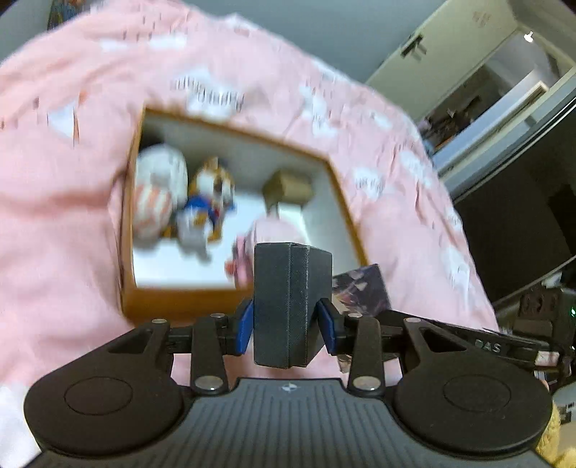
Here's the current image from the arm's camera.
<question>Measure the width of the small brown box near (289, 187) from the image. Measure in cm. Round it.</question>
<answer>6</answer>
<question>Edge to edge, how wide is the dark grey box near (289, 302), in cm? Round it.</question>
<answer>3</answer>
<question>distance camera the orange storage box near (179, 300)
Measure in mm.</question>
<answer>208</answer>
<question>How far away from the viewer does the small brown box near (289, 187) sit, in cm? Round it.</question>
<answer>42</answer>
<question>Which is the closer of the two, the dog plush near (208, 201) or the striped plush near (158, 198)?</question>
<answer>striped plush</answer>
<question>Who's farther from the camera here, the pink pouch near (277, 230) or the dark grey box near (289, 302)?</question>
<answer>pink pouch</answer>
